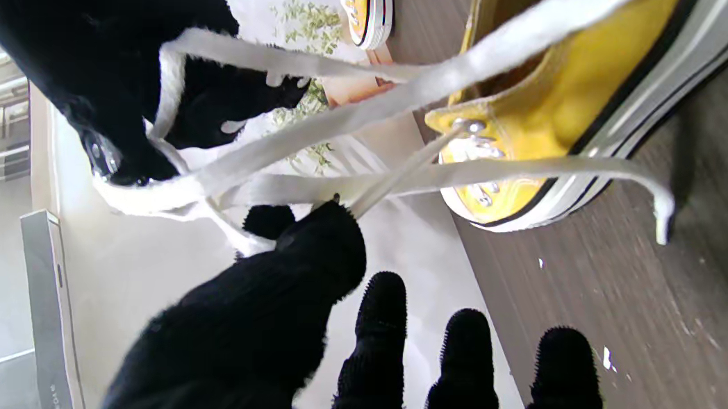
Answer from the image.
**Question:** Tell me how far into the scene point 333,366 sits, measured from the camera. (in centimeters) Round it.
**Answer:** 47cm.

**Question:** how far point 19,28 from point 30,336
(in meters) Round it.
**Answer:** 0.59m.

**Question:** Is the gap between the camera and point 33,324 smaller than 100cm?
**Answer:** Yes.

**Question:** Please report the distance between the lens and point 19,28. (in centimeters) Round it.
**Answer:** 11cm.

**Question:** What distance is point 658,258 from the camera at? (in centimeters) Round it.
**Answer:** 15cm.

